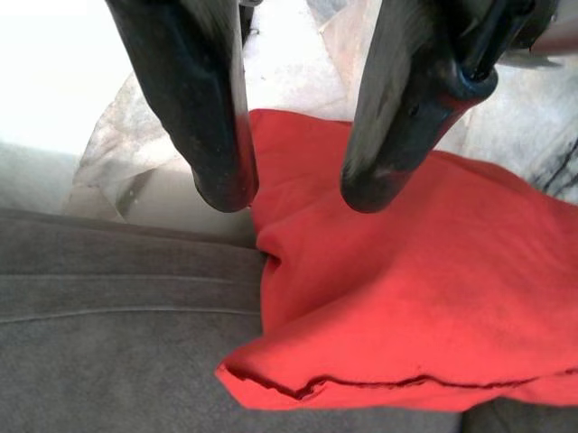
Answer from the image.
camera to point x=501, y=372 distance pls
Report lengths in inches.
7.5
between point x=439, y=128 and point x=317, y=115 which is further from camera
point x=317, y=115
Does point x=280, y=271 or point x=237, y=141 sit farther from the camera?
point x=280, y=271
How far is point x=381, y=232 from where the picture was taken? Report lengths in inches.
8.0
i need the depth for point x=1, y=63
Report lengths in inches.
21.5
